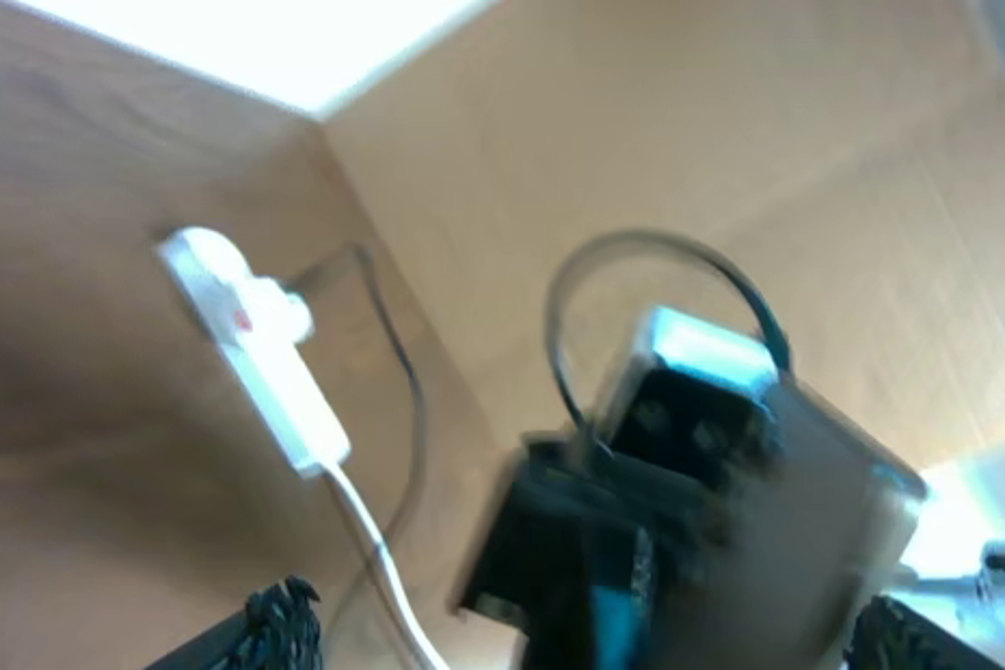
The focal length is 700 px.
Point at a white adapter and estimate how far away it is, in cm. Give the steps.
Location: (258, 318)
Endpoints: (200, 227), (343, 456)
Size in pixels = sqrt((343 - 200)**2 + (456 - 227)**2) = 270 px
True size ~ 21.4 cm
Depth = focal length * true size / size in pixels = 700 * 21.4 / 270 = 55.5 cm
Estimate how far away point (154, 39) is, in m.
0.654
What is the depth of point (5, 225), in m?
0.425
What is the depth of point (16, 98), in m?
0.481
